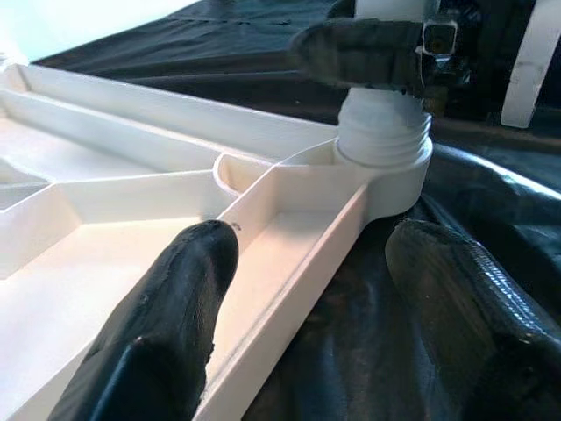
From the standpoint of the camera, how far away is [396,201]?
0.628 ft

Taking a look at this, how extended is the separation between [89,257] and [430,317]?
189 millimetres

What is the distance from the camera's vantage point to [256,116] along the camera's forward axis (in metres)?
0.22

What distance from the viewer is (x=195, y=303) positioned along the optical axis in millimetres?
67

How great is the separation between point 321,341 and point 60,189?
17.5 cm

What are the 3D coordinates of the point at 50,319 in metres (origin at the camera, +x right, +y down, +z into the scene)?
(-0.115, 0.054, 0.175)

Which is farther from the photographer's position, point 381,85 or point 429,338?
point 381,85

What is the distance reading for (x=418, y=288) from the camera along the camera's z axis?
0.09 metres

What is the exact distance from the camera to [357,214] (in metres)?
0.18

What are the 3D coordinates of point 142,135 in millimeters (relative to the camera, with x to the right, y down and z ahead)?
(-102, -53, 256)

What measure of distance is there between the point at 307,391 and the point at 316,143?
0.424ft

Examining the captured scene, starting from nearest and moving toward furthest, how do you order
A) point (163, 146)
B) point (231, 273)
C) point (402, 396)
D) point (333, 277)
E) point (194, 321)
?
point (194, 321) → point (231, 273) → point (402, 396) → point (333, 277) → point (163, 146)

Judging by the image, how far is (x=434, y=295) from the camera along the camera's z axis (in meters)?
0.08

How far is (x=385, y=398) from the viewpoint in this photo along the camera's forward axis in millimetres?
133

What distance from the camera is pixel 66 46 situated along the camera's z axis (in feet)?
1.90

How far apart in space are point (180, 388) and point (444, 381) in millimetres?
51

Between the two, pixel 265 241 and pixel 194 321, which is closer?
pixel 194 321

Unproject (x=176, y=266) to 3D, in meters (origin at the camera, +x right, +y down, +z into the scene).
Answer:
(-0.021, 0.011, 0.070)

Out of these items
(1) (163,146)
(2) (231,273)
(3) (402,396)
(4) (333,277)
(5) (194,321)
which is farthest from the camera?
(1) (163,146)

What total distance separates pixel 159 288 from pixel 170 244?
0.02 m

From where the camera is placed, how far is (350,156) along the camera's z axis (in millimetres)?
181

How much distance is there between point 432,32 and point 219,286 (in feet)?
0.35
